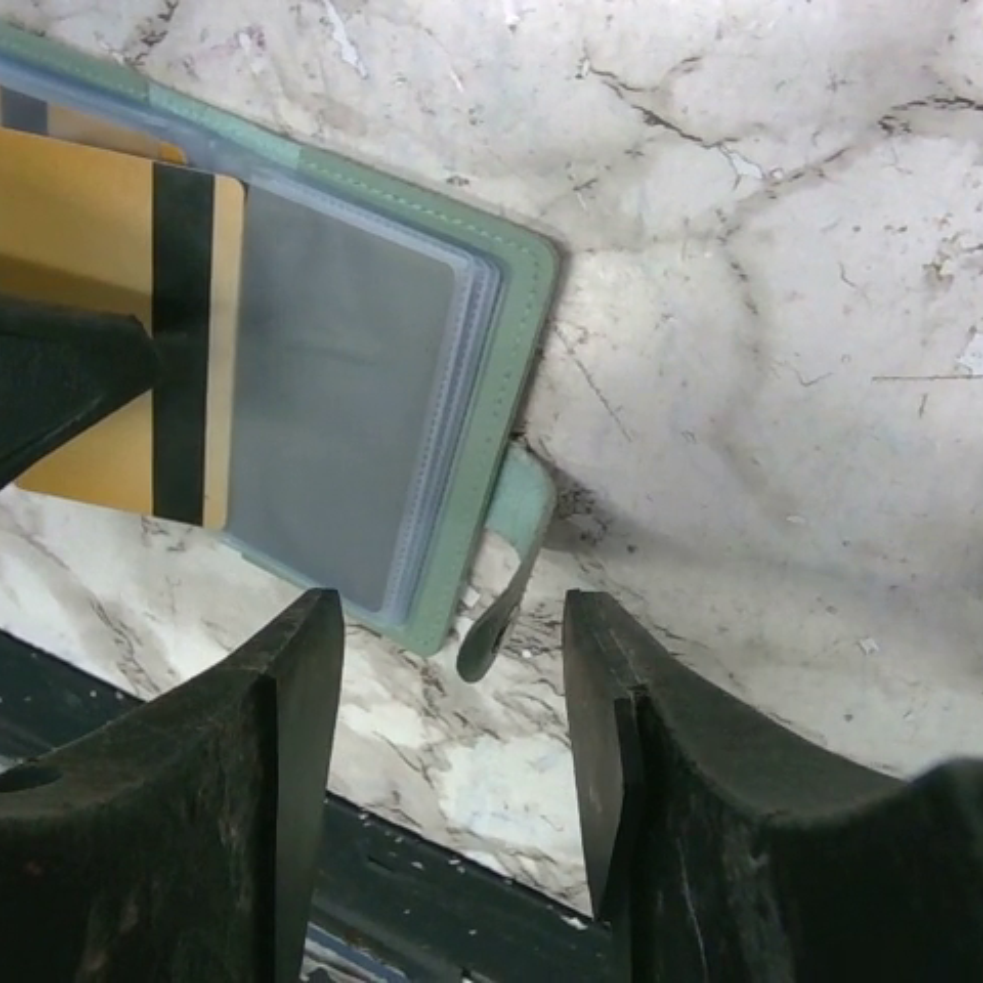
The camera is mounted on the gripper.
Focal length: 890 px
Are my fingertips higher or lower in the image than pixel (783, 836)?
Higher.
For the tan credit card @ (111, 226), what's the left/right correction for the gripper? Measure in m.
0.071 metres left.
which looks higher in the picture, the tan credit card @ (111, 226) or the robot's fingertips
The tan credit card @ (111, 226).
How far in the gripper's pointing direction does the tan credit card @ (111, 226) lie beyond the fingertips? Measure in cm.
7.8 centimetres.
